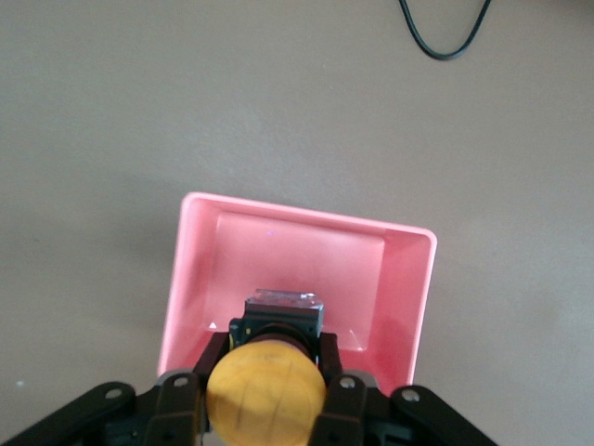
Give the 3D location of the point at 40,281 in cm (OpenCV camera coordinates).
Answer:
(-18.9, 4.1, 25.9)

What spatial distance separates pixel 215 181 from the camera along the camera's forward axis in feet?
0.869

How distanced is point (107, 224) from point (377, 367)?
218mm

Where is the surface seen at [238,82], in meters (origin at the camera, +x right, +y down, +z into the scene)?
(-0.045, -0.105, 0.263)

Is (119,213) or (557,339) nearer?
(119,213)

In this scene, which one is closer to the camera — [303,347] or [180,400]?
[180,400]

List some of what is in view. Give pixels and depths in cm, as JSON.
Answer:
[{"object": "yellow button", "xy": [266, 390], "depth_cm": 11.0}]

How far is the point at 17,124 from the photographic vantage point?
0.255 meters

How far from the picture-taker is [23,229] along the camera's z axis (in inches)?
10.13

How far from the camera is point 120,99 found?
0.259 metres

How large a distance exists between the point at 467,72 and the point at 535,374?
0.803 feet

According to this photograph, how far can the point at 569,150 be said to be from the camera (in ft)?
0.920

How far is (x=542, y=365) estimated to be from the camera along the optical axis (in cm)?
28.5

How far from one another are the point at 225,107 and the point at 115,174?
0.094 meters

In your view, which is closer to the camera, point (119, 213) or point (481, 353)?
point (119, 213)

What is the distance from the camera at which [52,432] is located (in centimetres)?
9.1

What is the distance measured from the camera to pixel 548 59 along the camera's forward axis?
0.277m

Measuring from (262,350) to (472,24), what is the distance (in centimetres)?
28.8
